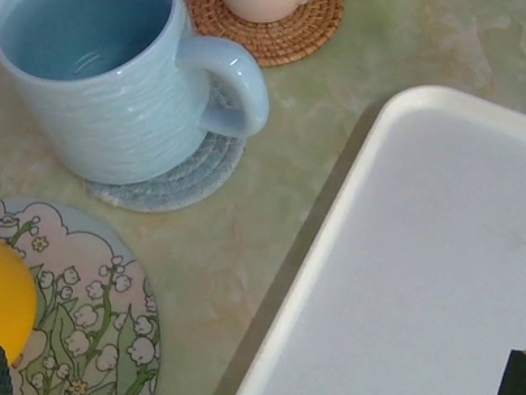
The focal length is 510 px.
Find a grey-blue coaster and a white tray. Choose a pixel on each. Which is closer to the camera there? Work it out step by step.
Grey-blue coaster: pixel (175, 175), depth: about 29.2 cm
White tray: pixel (508, 300), depth: about 25.3 cm
Compare the depths: 25.3 < 29.2
Closer to the camera: white tray
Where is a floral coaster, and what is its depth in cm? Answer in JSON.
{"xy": [90, 352], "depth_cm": 25.5}
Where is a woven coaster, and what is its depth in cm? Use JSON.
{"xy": [279, 32], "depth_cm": 33.8}
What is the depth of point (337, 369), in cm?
24.3
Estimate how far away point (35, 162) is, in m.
0.310
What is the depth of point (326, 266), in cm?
26.6
